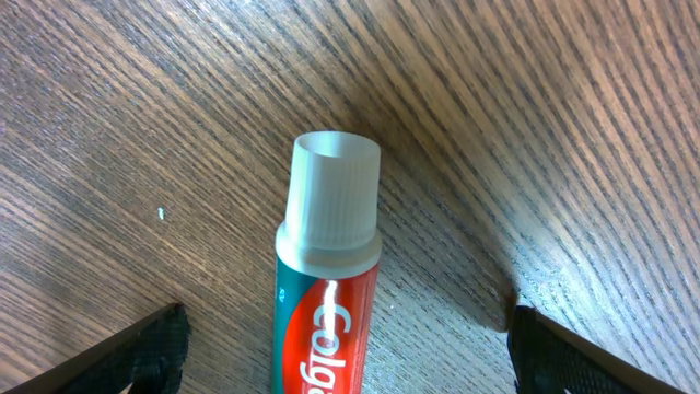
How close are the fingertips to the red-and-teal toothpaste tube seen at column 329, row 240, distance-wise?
It's 0.039 meters.
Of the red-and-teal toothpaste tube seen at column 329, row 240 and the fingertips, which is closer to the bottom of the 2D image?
The fingertips are closer to the bottom edge than the red-and-teal toothpaste tube seen at column 329, row 240.
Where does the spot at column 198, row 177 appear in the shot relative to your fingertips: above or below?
In the shot, the spot at column 198, row 177 is above the fingertips.
